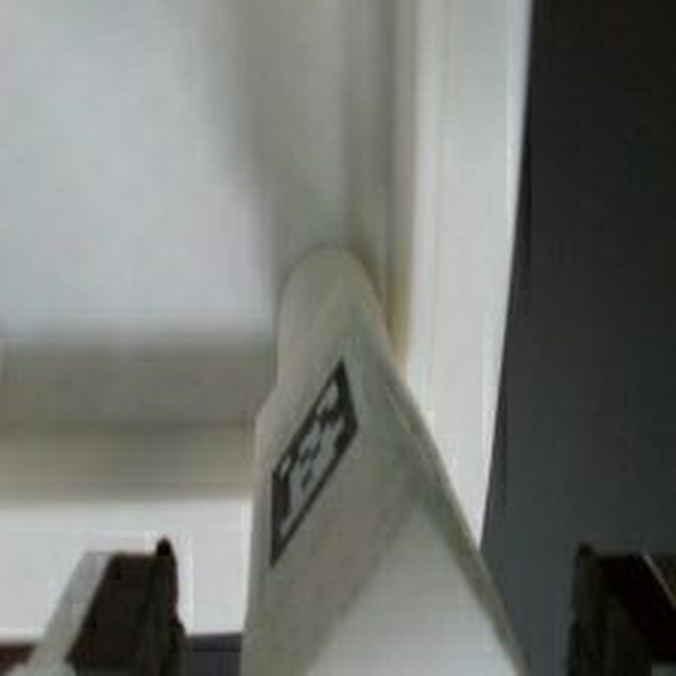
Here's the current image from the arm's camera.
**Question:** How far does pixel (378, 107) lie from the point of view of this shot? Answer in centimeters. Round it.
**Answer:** 14 centimeters

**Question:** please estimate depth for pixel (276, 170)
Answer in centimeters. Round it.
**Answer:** 14 centimeters

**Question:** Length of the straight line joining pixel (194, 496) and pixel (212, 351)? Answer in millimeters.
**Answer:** 27 millimeters

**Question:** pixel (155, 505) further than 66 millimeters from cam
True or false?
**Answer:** true

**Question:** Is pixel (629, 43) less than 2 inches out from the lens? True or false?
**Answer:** false

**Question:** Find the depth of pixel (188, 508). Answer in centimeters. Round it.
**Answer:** 13 centimeters

